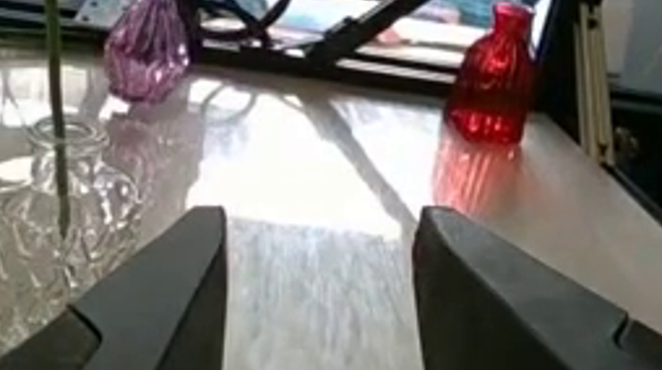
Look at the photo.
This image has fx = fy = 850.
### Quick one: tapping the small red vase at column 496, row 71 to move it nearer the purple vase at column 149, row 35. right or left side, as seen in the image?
right

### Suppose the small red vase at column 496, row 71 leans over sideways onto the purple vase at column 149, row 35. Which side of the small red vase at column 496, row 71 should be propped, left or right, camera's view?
left

